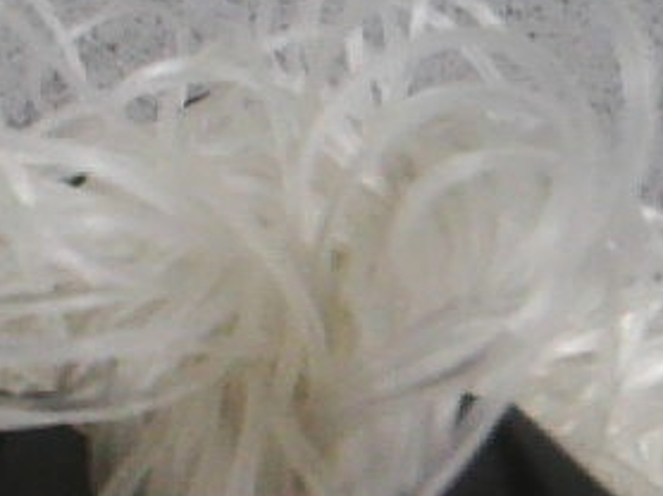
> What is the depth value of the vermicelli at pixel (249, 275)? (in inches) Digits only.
4.7
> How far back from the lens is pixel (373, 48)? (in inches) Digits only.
10.0
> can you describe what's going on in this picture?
it's a blurry close-up of a tangle of thin, whitish, see-through strands that look a bit like dry noodles. they curl and loop around, with a speckled grey background behind and some black shapes along the bottom.
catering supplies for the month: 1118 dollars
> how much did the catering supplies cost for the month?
the catering supplies cost 1118 dollars.
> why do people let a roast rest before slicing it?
resting it helps the meat hold on to its juices when you cut it.
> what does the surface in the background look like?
light grey with dark speckles
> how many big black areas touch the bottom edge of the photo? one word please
two
